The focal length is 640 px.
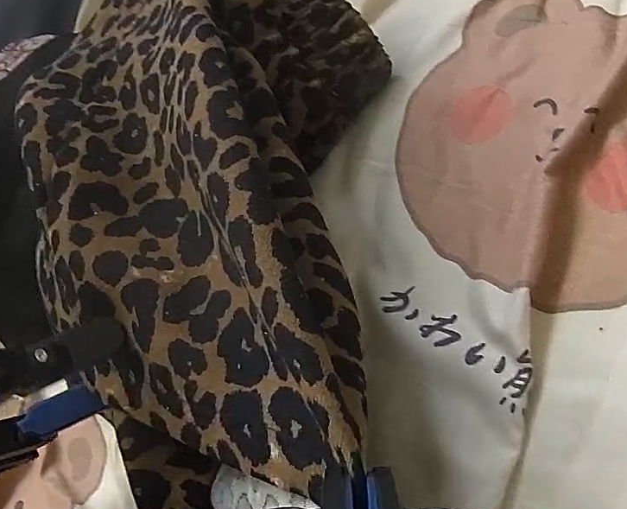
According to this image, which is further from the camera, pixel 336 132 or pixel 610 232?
pixel 336 132

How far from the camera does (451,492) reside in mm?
238

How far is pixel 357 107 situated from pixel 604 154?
0.531 ft

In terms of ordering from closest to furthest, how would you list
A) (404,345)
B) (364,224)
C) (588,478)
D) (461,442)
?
(588,478), (461,442), (404,345), (364,224)

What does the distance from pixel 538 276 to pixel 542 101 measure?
0.11 m

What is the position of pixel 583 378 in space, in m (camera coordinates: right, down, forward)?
(0.106, 0.047, 0.237)

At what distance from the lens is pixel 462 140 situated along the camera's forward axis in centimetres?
34.1

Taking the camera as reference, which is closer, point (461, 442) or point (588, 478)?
point (588, 478)

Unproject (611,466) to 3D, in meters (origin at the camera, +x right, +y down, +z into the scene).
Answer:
(0.108, 0.075, 0.209)

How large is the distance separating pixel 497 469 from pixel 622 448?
50 mm

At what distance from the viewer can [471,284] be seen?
0.950 ft

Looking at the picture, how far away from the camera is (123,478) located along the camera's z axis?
354mm

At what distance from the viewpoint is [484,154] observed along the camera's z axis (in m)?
0.33

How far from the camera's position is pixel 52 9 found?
638mm

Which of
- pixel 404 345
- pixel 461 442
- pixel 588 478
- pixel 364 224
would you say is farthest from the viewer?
pixel 364 224

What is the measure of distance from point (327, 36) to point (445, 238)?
14.3 centimetres

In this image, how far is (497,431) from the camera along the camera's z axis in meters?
0.24

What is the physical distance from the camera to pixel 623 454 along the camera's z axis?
20.9 cm

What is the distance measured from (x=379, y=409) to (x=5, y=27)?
1.935ft

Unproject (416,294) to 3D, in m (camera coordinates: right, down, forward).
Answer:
(0.049, 0.019, 0.305)

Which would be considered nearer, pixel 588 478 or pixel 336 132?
pixel 588 478

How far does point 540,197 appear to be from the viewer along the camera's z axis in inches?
11.28

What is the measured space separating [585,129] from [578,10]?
0.10 m
